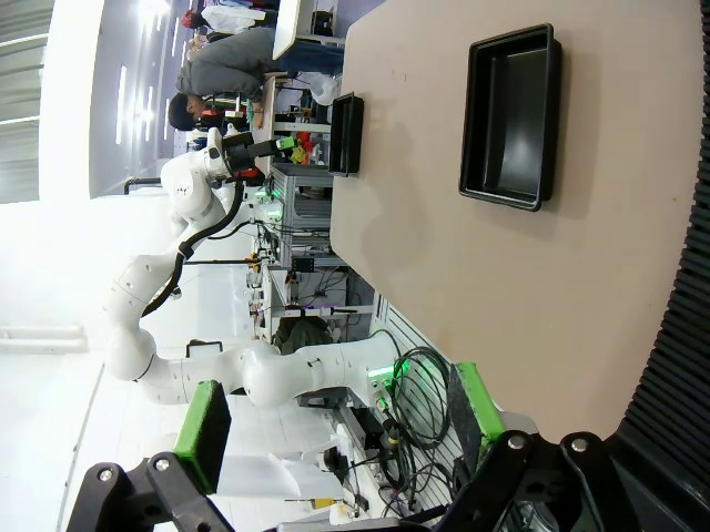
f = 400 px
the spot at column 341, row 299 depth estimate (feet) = 12.2
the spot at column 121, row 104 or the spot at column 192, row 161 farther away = spot at column 121, row 104
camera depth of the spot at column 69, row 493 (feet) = 6.9
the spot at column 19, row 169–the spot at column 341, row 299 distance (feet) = 12.1
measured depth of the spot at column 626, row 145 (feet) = 0.9
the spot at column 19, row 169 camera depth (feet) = 9.9
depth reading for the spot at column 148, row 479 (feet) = 0.3
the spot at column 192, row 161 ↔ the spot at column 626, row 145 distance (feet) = 2.9
